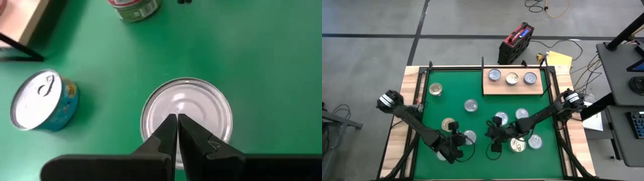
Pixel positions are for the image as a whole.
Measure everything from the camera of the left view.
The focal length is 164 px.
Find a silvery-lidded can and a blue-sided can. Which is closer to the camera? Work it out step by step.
Silvery-lidded can: at (201, 108), depth ≈ 14.4 cm
Blue-sided can: at (43, 100), depth ≈ 21.2 cm
Depths: 14.4 < 21.2
Answer: silvery-lidded can
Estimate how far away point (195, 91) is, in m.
0.15
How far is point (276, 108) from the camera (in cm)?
16.1
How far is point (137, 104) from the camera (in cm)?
20.7
